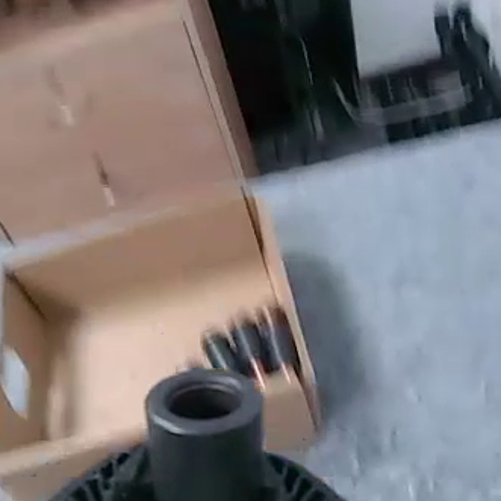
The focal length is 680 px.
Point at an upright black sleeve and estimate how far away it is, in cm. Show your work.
Pixel: (206, 447)
Endpoints: (153, 485), (265, 477)
Size in the image = √((265 − 153)² + (485 − 477)²) = 112 px
True size ≈ 1.9 cm
Depth = focal length × true size ÷ size in the image = 680 × 1.9 ÷ 112 = 11.5 cm
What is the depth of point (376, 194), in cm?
52.1
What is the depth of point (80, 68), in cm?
106.3
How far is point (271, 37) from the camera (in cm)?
138.5
